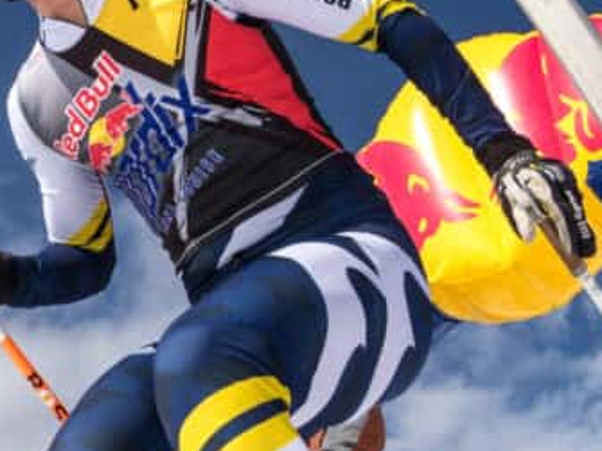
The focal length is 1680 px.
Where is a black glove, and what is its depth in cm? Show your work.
Location: (540, 198)
Endpoints: (493, 141), (588, 256)
Apparent span = sqrt((588 - 493)^2 + (256 - 141)^2) = 149 px
Actual span: about 16.9 cm
Distance from the camera = focal length * actual span / apparent span = 1680 * 16.9 / 149 = 190.6 cm
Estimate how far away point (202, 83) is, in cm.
224.6
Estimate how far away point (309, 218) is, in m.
2.144
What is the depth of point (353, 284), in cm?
200.0
